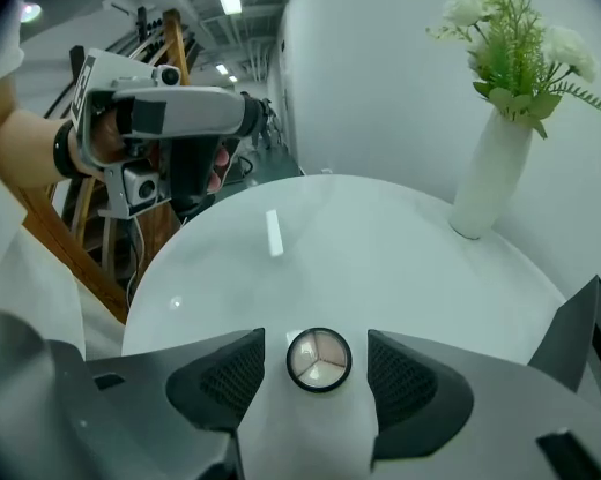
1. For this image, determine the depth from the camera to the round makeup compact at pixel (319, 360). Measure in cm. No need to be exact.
Close to 12 cm.
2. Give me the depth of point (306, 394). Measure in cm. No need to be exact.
Point (306, 394) sits about 10 cm away.
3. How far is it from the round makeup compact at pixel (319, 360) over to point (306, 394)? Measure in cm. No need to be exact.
The distance is about 3 cm.
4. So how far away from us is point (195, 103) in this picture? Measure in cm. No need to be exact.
I'd say 7 cm.
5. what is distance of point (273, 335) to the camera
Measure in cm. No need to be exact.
Estimated at 14 cm.
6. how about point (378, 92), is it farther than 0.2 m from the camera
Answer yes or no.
yes
